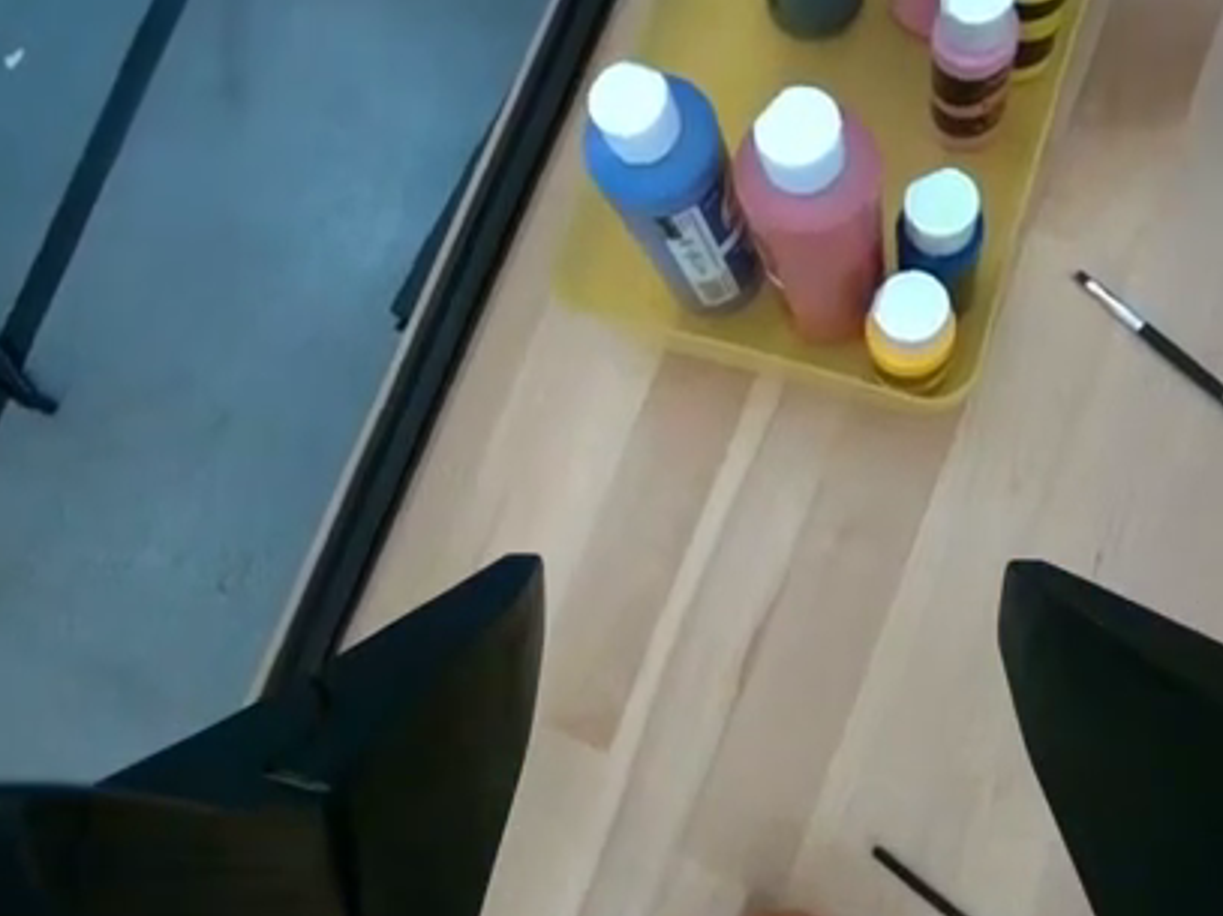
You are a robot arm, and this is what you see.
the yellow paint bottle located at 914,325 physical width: 1.2 inches
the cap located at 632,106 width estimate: 1.0 inches
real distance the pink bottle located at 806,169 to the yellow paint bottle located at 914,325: 2.9 inches
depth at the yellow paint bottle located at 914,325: 13.7 inches
